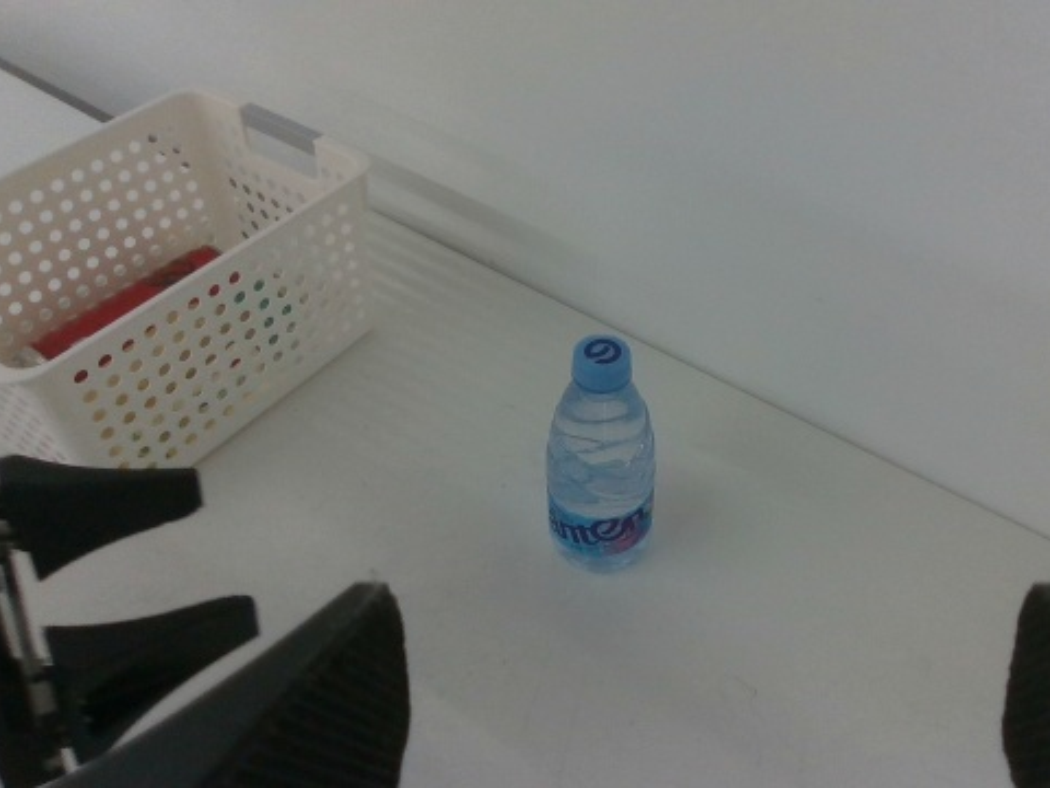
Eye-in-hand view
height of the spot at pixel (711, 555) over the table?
0.0 centimeters
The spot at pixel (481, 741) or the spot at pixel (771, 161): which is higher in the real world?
The spot at pixel (771, 161)
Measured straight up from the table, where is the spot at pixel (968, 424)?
7.1 centimeters
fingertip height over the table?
41.3 centimeters
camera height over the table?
51.9 centimeters
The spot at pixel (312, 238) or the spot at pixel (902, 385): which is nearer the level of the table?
The spot at pixel (902, 385)
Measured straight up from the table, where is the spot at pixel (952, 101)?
27.3 centimeters
